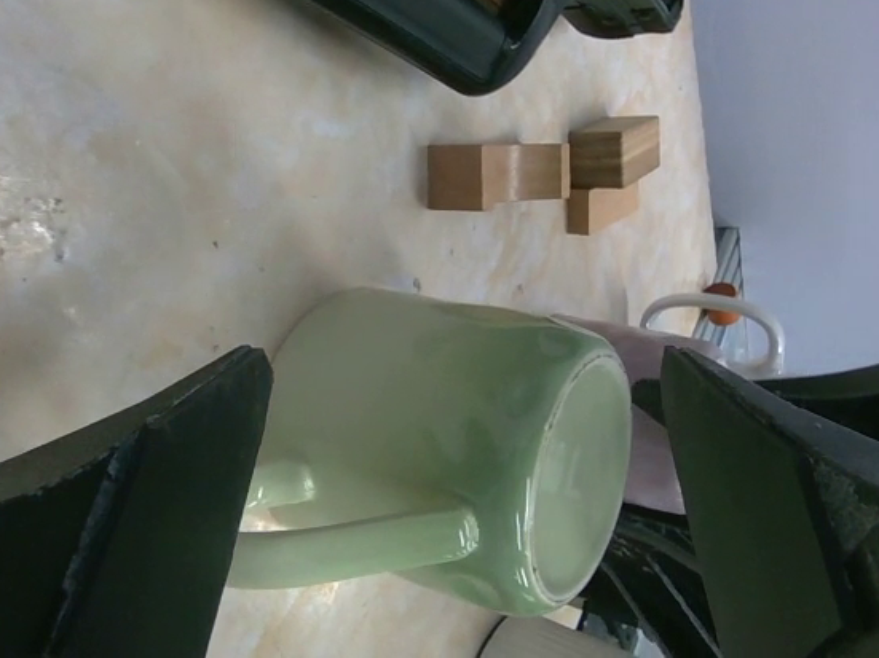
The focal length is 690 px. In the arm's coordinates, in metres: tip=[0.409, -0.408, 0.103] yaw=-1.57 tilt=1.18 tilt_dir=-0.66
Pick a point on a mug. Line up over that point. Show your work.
Mug: pixel (444, 451)
Going straight down, the gripper lands at: (227, 335)
Error right in the image: about 0.013 m
Error up in the image: about -0.025 m
Image right, in the arm's axes = (cos(yaw), sin(yaw)) = (cos(-1.57), sin(-1.57)) = (0.001, -1.000)
Image up, in the arm's axes = (-sin(yaw), cos(yaw)) = (1.000, 0.001)
Move = error right * image right + error up * image up = 0.013 * (0.001, -1.000) + (-0.025) * (1.000, 0.001) = (-0.025, -0.013) m
New position = tip + move = (0.409, -0.408) + (-0.025, -0.013) = (0.384, -0.421) m
Distance to move = sqrt((-0.025)^2 + (-0.013)^2) = 0.028 m
Lined up to begin with (within 0.02 m)? 0.028 >= 0.02, so no
